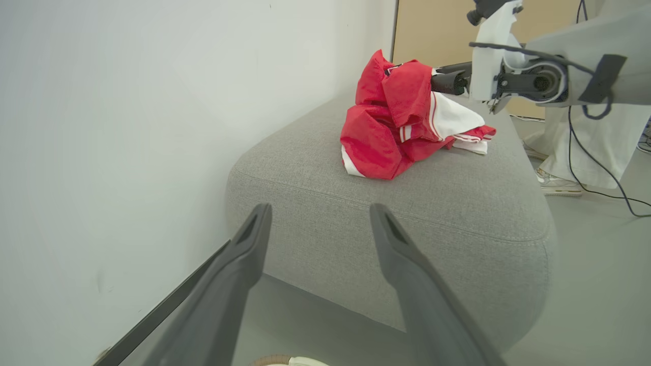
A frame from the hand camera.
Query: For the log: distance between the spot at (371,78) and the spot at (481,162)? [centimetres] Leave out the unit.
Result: 21
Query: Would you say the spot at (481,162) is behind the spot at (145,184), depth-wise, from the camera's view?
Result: Nope.
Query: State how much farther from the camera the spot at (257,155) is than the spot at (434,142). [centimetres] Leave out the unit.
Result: 10
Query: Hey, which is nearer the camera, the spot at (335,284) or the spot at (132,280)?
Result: spot at (335,284)
